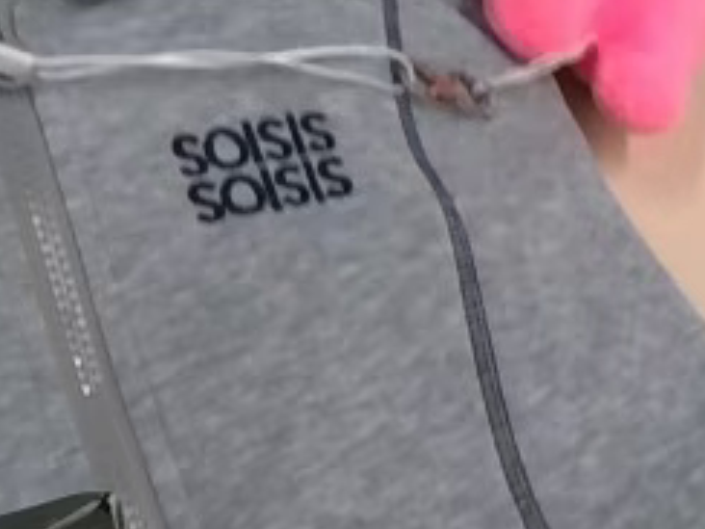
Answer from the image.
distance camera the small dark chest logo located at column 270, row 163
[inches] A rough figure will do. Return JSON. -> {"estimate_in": 11}
